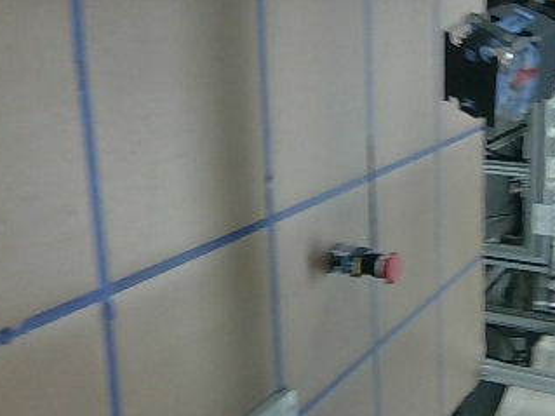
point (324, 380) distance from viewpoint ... 995 mm
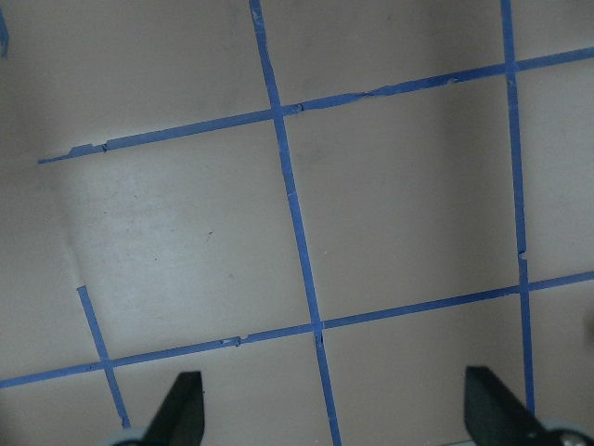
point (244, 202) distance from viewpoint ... 458 mm
